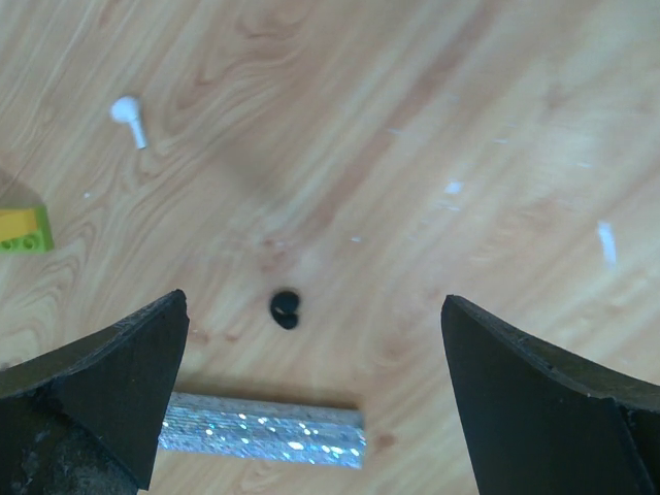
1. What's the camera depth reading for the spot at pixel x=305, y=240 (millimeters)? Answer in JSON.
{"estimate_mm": 298}
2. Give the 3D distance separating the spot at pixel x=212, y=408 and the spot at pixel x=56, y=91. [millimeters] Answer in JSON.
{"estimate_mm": 233}
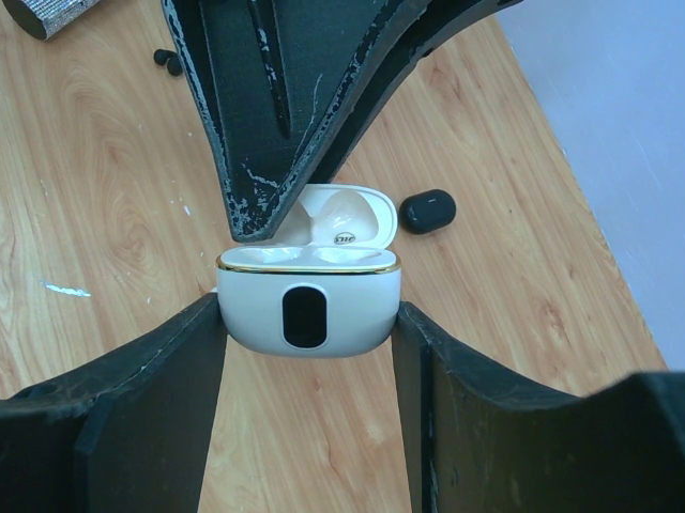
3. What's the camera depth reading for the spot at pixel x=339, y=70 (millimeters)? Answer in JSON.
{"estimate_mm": 120}
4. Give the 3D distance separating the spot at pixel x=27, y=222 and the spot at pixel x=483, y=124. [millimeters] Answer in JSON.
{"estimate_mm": 481}
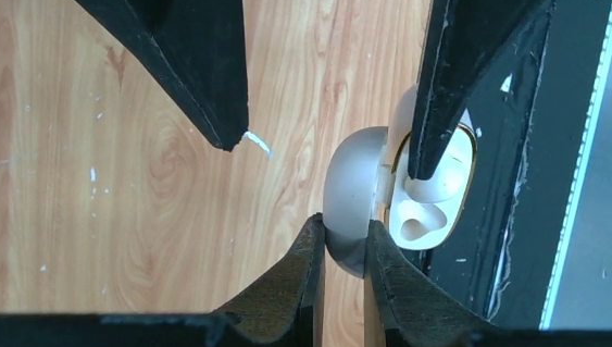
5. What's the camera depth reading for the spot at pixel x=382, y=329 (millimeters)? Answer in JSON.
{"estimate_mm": 75}
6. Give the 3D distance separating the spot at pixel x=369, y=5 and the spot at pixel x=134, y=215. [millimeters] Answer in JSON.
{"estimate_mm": 216}
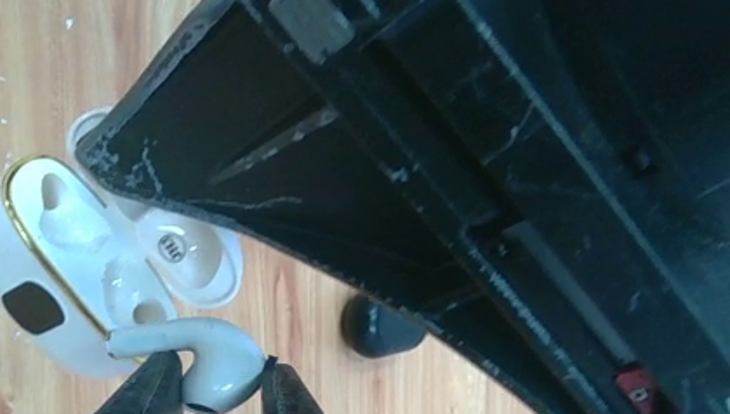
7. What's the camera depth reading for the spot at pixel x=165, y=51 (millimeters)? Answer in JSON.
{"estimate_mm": 127}
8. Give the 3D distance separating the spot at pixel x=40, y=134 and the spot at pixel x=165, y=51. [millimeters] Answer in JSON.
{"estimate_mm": 159}
